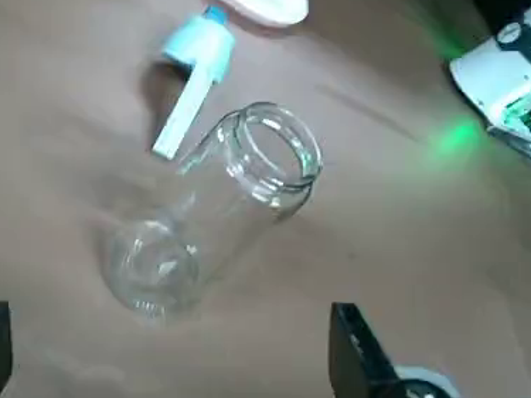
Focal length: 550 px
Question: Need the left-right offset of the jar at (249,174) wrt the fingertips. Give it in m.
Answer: 0.031 meters to the right

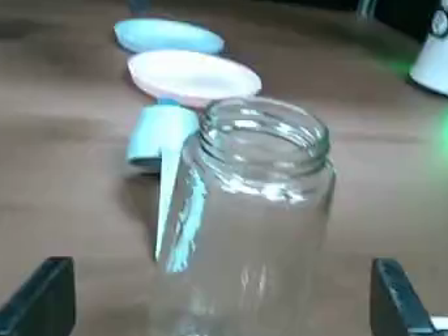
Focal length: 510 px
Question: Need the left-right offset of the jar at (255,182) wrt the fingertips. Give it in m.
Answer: 0.008 meters to the right

